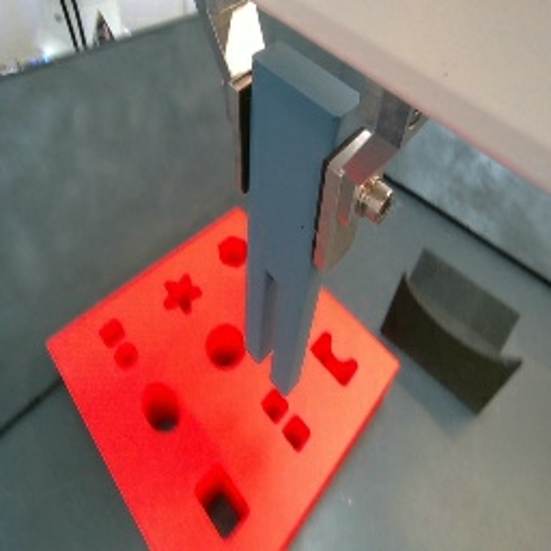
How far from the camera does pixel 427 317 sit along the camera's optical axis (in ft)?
1.140

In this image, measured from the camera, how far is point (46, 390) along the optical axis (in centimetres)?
32.2

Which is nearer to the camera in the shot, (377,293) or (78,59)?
(78,59)

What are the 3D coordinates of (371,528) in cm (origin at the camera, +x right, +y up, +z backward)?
(8.8, -16.2, -28.8)

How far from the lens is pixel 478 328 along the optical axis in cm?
40.1

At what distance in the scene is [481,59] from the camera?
64 millimetres

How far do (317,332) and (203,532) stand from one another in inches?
6.43

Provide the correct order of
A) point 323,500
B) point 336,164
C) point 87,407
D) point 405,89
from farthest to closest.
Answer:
point 323,500, point 87,407, point 336,164, point 405,89

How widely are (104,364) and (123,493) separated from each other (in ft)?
0.290

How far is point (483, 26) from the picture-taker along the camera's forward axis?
0.061m

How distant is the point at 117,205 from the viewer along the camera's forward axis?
0.366 meters

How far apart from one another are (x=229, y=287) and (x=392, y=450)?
0.202 metres

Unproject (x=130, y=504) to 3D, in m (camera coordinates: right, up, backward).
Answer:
(-0.098, -0.120, -0.236)

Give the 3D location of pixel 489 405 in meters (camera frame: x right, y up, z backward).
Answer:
(0.239, -0.104, -0.361)

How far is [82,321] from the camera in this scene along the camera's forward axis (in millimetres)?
312

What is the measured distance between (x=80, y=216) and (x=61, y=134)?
0.208 ft

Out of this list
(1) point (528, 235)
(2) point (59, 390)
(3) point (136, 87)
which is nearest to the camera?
(2) point (59, 390)

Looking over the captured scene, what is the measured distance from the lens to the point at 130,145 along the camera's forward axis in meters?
0.378

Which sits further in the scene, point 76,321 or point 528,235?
point 528,235

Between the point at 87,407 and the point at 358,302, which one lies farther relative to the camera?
the point at 358,302

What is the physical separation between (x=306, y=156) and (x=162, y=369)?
22.1cm

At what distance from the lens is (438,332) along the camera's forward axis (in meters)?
0.345

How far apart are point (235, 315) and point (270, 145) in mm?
210
